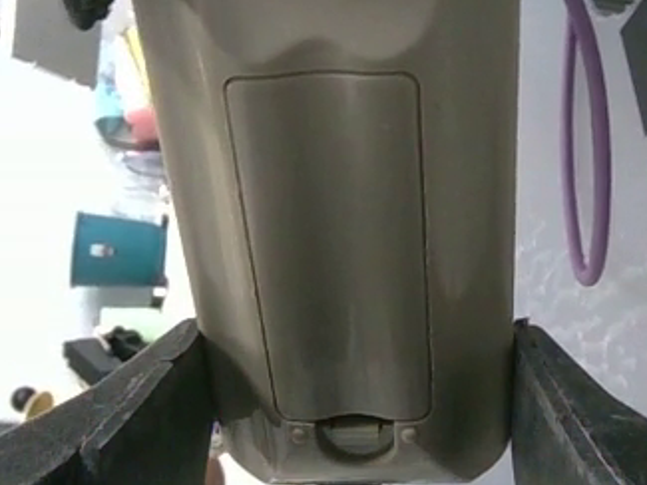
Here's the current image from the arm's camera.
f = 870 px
What's the z-distance of the spot at (118, 126) from the camera? No need to be exact. Tell me briefly.

It's about 127 inches away.

Which lies at a shorter distance from the camera: the spot at (317, 52) or the spot at (638, 462)? Tell me briefly.

The nearer one is the spot at (638, 462).

Need the closer of the spot at (614, 432) and the spot at (636, 78) to the camera. Tell me briefly.

Pretty sure it's the spot at (614, 432).

The spot at (122, 430) and the spot at (321, 283): which one is nearer to the camera? Tell me briefly.

The spot at (122, 430).

In three-dimensional space, how far apart are the spot at (638, 462) and the spot at (317, 52)? No need to be exact. Tell me briefly.

Looks like 2 inches.

